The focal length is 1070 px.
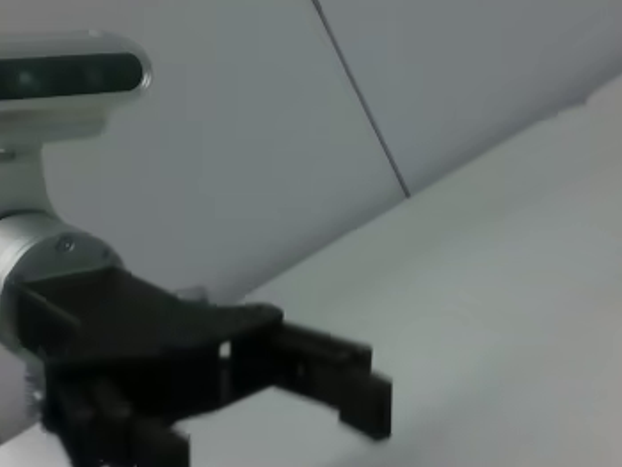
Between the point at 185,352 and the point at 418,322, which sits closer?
the point at 185,352

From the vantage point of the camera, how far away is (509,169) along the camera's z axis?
86.2 cm

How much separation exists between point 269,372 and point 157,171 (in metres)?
0.468

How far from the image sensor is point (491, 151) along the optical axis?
0.922 m

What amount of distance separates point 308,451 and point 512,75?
1.480 ft

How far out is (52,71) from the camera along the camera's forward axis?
44.6 cm

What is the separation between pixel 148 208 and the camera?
869 mm

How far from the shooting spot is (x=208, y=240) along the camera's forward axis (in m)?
0.889

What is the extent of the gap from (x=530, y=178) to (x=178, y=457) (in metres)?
0.535

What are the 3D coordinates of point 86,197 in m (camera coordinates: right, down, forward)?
(-0.181, -0.029, 0.854)

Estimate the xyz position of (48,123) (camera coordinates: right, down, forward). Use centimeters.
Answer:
(-11.5, -4.9, 46.6)

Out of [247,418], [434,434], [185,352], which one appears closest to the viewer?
[185,352]

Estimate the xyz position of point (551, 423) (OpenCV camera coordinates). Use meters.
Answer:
(0.113, 0.090, 0.526)

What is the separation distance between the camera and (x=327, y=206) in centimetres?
91.3

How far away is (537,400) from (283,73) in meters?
0.415

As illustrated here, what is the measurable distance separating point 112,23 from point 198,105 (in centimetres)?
9.4

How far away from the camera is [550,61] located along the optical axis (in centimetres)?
94.7

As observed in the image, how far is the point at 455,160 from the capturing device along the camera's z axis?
0.938 m

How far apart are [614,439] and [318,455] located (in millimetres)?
176

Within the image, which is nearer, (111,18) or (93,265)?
(93,265)

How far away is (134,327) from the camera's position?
40.7cm

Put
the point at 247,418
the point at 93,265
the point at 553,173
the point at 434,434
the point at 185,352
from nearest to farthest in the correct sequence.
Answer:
the point at 185,352 < the point at 93,265 < the point at 434,434 < the point at 247,418 < the point at 553,173
